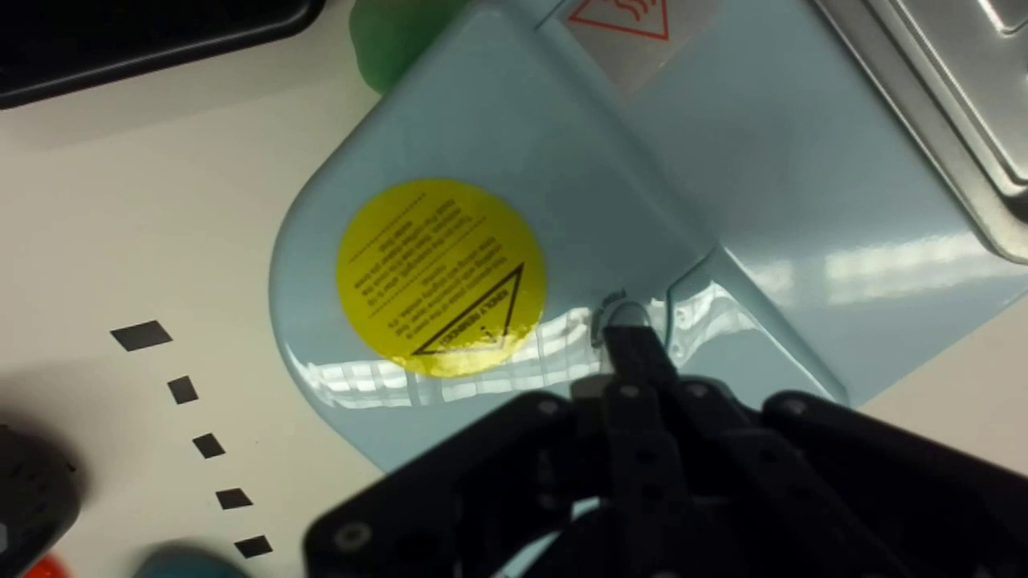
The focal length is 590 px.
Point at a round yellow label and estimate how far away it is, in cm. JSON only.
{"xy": [442, 276], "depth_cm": 18.0}
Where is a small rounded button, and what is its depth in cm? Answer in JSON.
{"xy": [626, 316], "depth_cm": 17.9}
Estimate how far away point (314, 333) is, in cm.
18.8
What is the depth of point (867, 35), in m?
0.16
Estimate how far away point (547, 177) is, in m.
0.17
